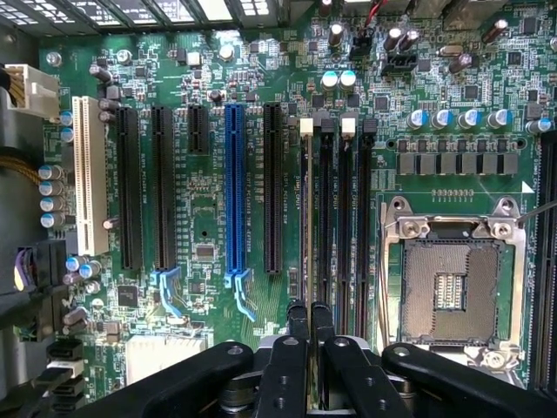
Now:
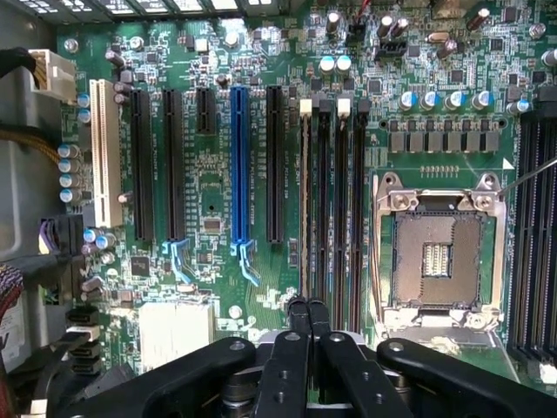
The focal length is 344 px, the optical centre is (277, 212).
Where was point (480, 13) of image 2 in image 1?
[497, 24]
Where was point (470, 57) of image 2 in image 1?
[485, 72]
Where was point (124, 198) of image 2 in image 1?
[110, 224]
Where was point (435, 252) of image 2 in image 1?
[448, 283]
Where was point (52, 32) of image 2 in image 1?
[35, 45]
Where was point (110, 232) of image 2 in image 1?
[96, 259]
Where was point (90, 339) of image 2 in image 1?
[72, 375]
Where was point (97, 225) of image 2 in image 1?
[80, 253]
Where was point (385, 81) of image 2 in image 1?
[393, 97]
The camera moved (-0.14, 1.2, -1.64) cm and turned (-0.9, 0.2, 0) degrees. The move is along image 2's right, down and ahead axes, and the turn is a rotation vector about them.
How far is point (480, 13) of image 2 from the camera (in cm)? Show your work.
Same point in image 1: (497, 24)
Lens distortion: small
Without the rotation = (497, 24) rotated by (0.9, -0.2, 0) degrees = (497, 17)
Parallax in x = 497 − 480 = 17 px
Pixels from centre = 497 − 277 = 220 px
Depth = (focal length × move right − pixels from centre × move ahead) / parallax = (344 × (-0.14) − 220 × (-1.64)) / 17 = (-48.16 − (-360.8)) / 17 = 312.64 / 17 = 18.4 cm
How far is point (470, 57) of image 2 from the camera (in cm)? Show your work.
Same point in image 1: (485, 72)
Lens distortion: small
Without the rotation = (485, 72) rotated by (0.9, -0.2, 0) degrees = (485, 66)
Parallax in x = 485 − 470 = 15 px
Pixels from centre = 485 − 277 = 208 px
Depth = (focal length × move right − pixels from centre × move ahead) / parallax = (344 × (-0.14) − 208 × (-1.64)) / 15 = (-48.16 − (-341.12)) / 15 = 292.96 / 15 = 19.5 cm
